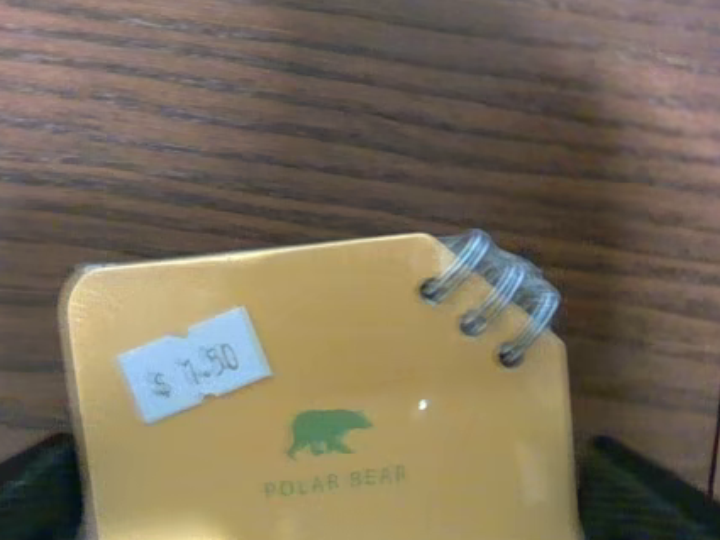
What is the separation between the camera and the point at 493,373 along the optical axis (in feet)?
0.297

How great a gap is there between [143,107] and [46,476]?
0.207 ft

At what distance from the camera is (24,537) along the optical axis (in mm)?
77

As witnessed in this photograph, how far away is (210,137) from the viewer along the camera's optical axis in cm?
9.8

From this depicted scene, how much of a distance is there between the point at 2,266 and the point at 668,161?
0.126 m

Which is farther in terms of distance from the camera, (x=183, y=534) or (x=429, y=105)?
(x=429, y=105)

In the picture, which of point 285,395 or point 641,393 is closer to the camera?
point 285,395

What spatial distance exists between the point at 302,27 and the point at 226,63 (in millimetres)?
15

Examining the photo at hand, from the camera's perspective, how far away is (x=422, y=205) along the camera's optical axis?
0.340 ft

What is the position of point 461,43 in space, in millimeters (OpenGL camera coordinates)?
(19, 43, -104)

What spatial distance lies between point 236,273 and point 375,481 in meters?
0.040

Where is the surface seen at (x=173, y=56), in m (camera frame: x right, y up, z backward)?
(-0.033, 0.038, -0.096)

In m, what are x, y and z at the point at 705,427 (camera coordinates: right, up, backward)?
(0.069, -0.031, -0.113)

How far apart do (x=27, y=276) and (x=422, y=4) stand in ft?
0.286

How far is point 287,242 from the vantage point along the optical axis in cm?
10.0

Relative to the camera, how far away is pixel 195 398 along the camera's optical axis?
8.4 centimetres

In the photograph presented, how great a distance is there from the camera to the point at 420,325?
0.291 ft

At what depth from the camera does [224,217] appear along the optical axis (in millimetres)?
98

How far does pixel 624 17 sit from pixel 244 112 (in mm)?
76

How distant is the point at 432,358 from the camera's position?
8.9 cm
